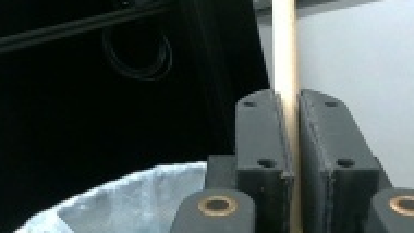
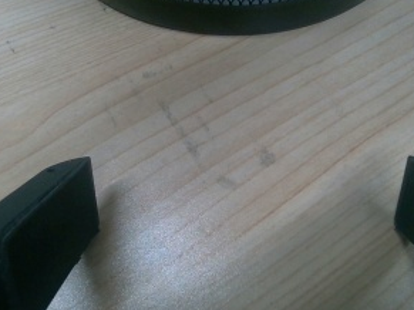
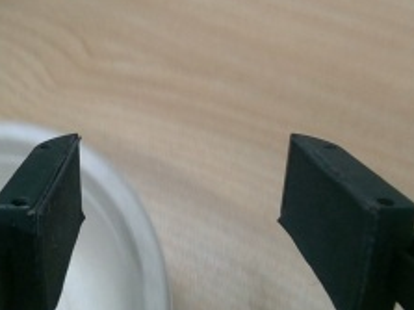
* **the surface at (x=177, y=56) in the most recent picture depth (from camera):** 0.7 feet.
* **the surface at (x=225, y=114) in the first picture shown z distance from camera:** 5.4 feet.
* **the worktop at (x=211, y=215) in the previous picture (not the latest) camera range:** 0.3 feet.
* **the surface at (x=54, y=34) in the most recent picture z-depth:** 0.8 feet.
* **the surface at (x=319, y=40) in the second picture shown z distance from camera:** 0.3 feet.
